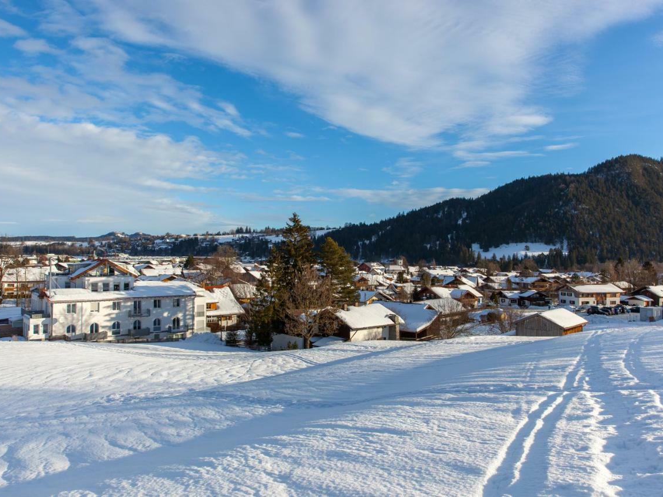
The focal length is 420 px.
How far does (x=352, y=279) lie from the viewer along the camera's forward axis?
42.8 metres

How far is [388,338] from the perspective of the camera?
36.3 m

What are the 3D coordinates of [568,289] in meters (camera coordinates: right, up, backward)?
(42.30, -7.36, -73.78)

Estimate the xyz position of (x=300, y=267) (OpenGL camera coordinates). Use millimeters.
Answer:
(-2472, -1548, -34371)

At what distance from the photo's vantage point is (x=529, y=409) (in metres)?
8.20

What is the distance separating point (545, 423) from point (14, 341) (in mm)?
32954

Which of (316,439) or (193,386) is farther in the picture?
(193,386)

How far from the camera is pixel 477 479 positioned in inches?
201

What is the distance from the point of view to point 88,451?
885 centimetres

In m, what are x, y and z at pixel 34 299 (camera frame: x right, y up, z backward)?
(-25.30, -4.36, -37.01)

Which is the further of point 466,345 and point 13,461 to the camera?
point 466,345

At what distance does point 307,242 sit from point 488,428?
2897cm

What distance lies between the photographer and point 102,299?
3397 centimetres

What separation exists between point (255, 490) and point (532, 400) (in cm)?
638

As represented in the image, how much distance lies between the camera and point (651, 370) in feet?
37.4

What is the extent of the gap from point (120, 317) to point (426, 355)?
26.2m

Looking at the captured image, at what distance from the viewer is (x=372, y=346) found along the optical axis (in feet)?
87.1

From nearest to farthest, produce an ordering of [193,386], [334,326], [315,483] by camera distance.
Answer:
[315,483] < [193,386] < [334,326]

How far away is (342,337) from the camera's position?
1296 inches

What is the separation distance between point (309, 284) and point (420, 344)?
9957 mm

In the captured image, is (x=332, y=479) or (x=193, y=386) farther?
(x=193, y=386)

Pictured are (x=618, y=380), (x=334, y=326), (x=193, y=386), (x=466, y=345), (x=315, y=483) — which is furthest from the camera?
(x=334, y=326)

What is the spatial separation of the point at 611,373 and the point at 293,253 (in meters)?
25.9
